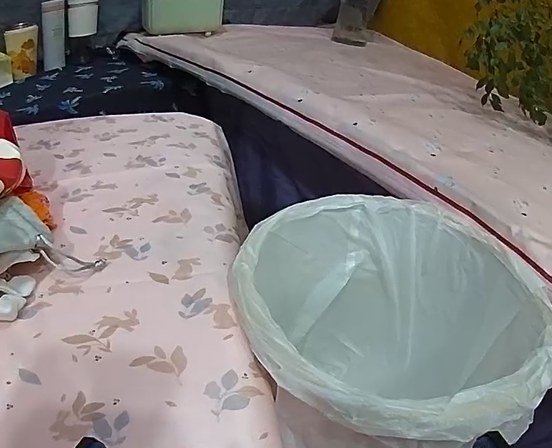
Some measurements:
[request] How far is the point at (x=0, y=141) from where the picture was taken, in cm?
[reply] Roughly 33.6 centimeters.
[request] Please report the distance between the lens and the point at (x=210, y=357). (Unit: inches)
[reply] Roughly 10.0 inches.
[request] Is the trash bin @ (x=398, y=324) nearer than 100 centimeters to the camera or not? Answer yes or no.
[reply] Yes.
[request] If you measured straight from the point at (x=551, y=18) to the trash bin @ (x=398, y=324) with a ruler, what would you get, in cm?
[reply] Roughly 60.5 centimeters.
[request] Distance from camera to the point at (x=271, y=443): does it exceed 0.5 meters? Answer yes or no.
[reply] No.
